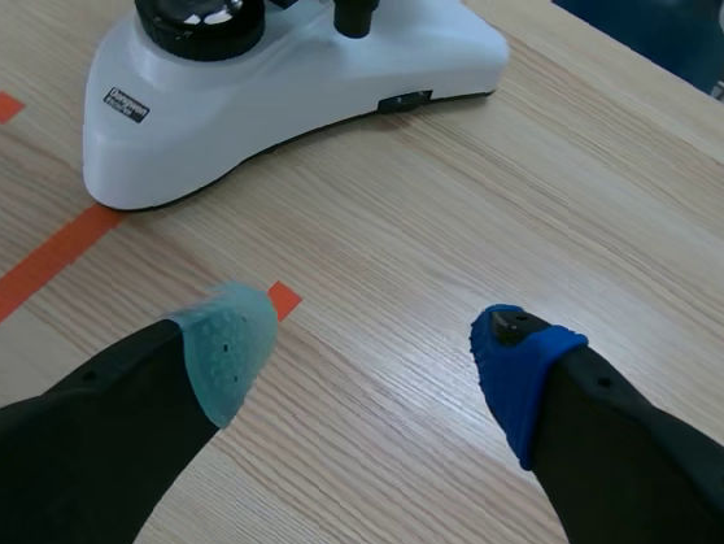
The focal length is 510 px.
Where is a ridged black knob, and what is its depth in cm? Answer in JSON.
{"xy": [192, 29], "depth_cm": 25.0}
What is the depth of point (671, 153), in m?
0.417
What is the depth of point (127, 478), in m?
0.097
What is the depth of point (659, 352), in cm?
33.6
